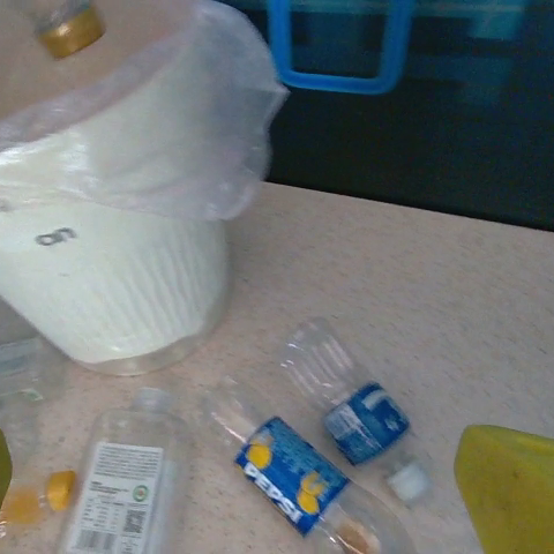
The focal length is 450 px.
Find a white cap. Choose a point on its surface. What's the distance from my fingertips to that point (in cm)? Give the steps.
Where the fingertips would meet: at (231, 449), depth ≈ 9.3 cm
White cap: at (409, 484), depth ≈ 35.3 cm
Forward = object depth − fingertip depth = 35.3 − 9.3 = 26.0 cm
Right of the fingertips ≈ 14.4 cm
Down from the fingertips ≈ 12.5 cm
Distance = √(forward² + right² + down²) = √(26.0² + 14.4² + 12.5²) = 32.2 cm
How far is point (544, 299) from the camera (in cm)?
46.2
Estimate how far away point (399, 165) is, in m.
0.53
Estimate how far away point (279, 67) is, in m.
0.50
